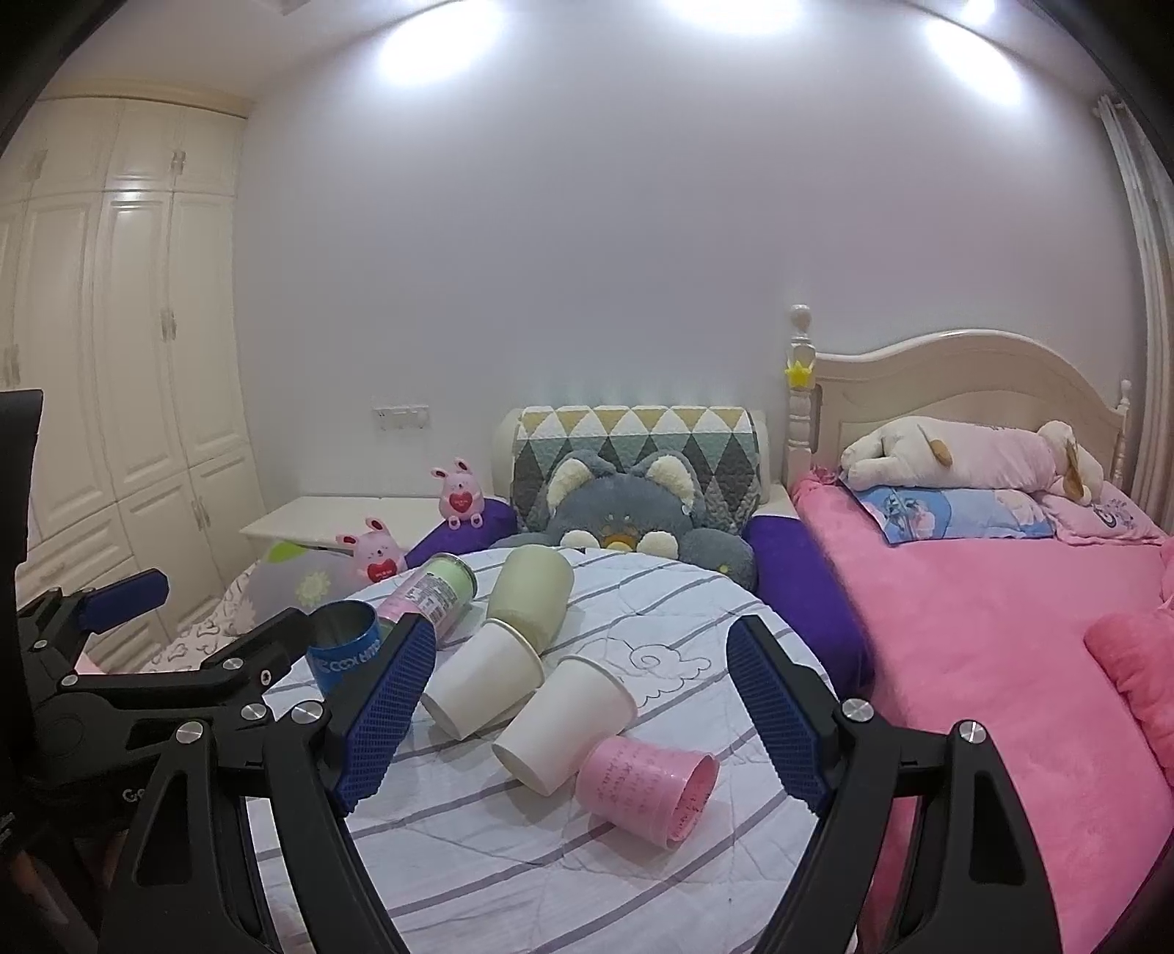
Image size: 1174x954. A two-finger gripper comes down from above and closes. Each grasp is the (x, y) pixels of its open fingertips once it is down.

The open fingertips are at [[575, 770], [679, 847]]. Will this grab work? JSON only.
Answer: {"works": true}

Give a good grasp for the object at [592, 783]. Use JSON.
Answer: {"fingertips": [[614, 851], [666, 743]]}

